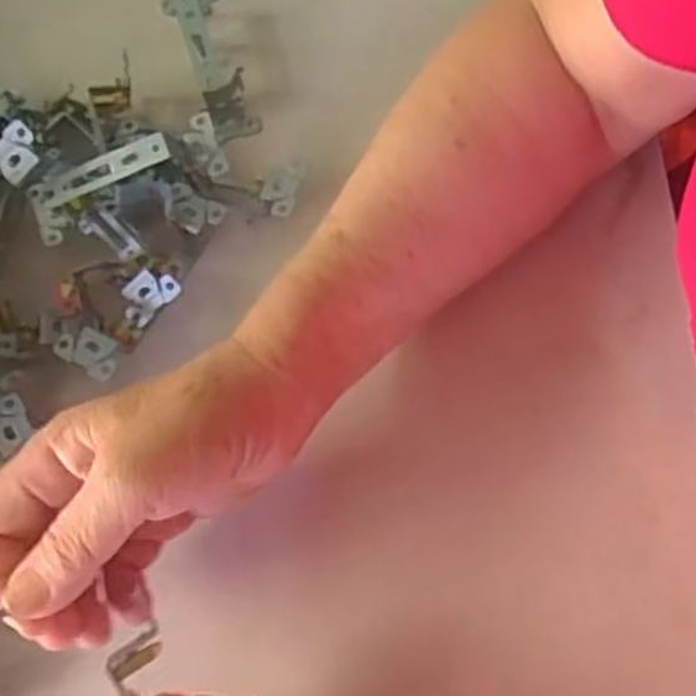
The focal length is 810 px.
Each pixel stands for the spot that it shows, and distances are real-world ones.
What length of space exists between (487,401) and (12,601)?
0.219 meters

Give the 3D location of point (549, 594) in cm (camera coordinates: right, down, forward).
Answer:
(9.5, 11.5, 36.2)

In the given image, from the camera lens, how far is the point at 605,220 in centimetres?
42.2

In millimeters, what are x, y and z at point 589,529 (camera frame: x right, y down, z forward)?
(116, 87, 370)

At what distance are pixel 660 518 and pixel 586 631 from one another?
0.064 metres

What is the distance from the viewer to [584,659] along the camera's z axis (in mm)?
351

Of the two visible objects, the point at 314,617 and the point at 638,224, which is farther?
the point at 638,224

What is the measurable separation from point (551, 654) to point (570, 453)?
0.094 metres

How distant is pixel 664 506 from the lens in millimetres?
369

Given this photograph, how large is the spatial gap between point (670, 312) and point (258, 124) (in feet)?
0.817

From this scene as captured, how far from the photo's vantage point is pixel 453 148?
352 mm

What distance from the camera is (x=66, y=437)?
31.8cm

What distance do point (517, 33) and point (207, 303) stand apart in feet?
0.664

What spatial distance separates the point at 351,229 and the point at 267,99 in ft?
0.538

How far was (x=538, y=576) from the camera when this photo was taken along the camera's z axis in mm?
365

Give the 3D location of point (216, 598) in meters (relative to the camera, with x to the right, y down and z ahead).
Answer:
(-0.058, 0.117, 0.377)

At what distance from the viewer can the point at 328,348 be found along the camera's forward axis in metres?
0.337

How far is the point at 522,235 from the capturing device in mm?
396

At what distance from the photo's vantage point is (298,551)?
38.5 cm
